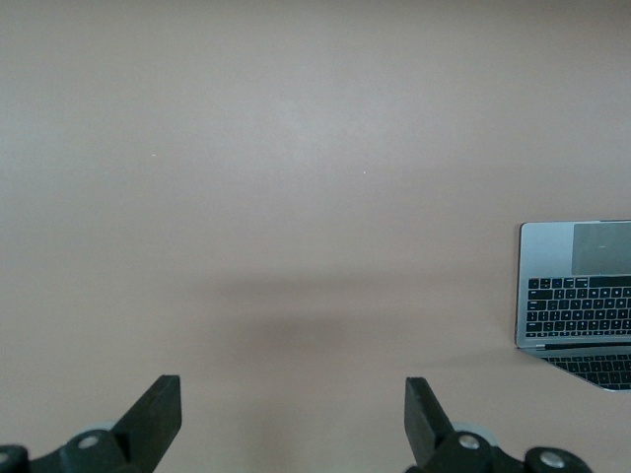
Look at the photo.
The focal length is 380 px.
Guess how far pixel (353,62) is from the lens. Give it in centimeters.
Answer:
about 58.0 cm
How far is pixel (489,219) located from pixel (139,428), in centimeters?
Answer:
about 60.3 cm
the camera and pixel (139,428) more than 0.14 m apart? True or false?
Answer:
false
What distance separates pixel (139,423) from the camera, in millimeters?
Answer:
about 115 mm
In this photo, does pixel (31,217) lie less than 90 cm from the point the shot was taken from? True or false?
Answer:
true
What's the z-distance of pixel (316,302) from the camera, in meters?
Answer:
about 0.628 m
